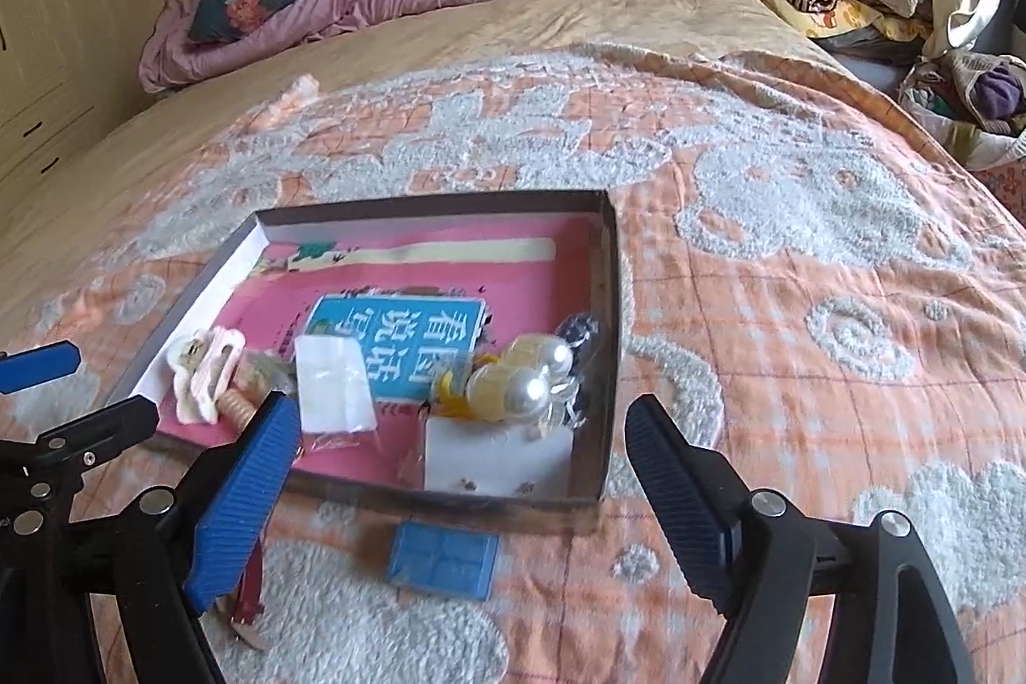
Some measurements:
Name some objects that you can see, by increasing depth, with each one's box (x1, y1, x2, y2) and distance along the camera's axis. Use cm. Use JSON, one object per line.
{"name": "blue plastic pill box", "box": [387, 521, 500, 601], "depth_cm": 18.2}
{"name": "white paper tag", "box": [425, 417, 572, 500], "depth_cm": 20.6}
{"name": "white paper tag", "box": [295, 335, 376, 434], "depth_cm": 25.4}
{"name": "white hair claw clip", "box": [190, 326, 246, 425], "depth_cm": 28.1}
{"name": "white hair claw clip", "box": [165, 330, 211, 424], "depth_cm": 28.3}
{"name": "shallow cardboard box", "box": [109, 191, 620, 534], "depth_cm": 29.3}
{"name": "blue card", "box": [305, 294, 485, 404], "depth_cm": 30.4}

